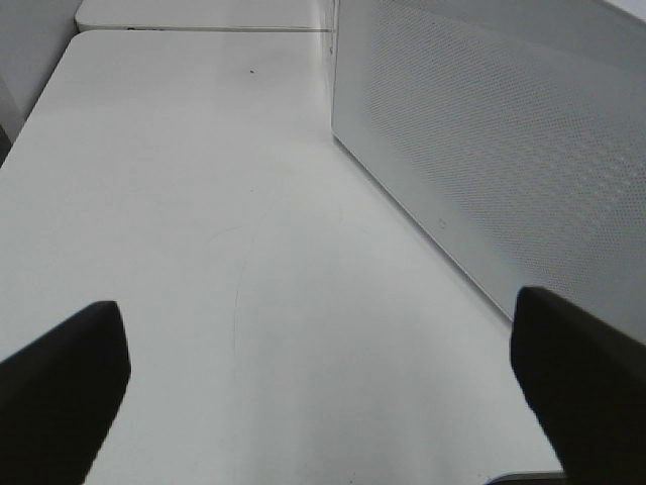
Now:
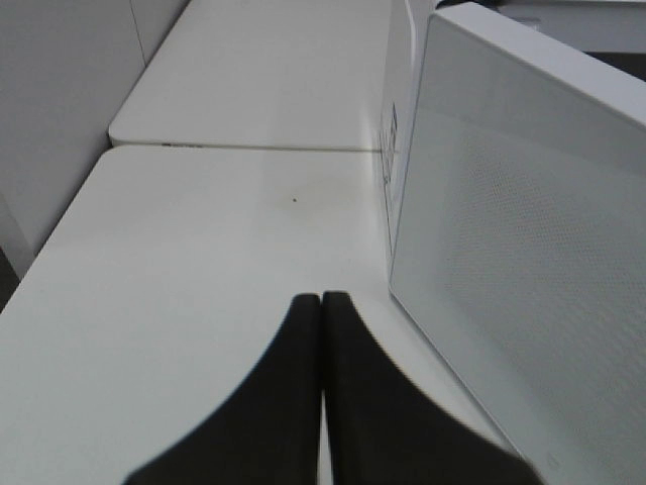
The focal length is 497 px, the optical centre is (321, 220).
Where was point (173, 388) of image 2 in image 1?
[159, 206]
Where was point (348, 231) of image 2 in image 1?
[299, 95]
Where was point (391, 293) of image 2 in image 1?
[334, 137]
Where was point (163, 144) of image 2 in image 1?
[127, 29]
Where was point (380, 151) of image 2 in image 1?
[327, 30]
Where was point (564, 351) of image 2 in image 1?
[446, 133]
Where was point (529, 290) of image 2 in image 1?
[423, 93]
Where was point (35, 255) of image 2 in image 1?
[25, 120]
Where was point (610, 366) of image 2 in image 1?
[471, 133]
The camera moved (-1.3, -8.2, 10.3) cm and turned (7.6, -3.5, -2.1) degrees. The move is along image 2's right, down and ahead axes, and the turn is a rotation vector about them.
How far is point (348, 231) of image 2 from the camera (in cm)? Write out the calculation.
In image 1: (299, 95)
Lens distortion: small
Corrected for the turn = (299, 95) rotated by (-7.6, 3.5, 2.1) degrees = (333, 163)
Parallax in y = 163 - 231 = -68 px
Pixels from centre = 163 - 220 = -57 px
Depth = (focal length · move down - pixels from centre · move ahead) / parallax = (497 · (-8.2) - (-57) · 10.3) / (-68) = (-4075.4 - (-587.1)) / (-68) = -3488.3 / (-68) = 51.3 cm
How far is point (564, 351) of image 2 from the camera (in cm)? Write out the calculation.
In image 1: (446, 133)
Lens distortion: small
Corrected for the turn = (446, 133) rotated by (-7.6, 3.5, 2.1) degrees = (479, 204)
Parallax in y = 204 - 351 = -147 px
Pixels from centre = 204 - 220 = -16 px
Depth = (focal length · move down - pixels from centre · move ahead) / parallax = (497 · (-8.2) - (-16) · 10.3) / (-147) = (-4075.4 - (-164.8)) / (-147) = -3910.6 / (-147) = 26.6 cm
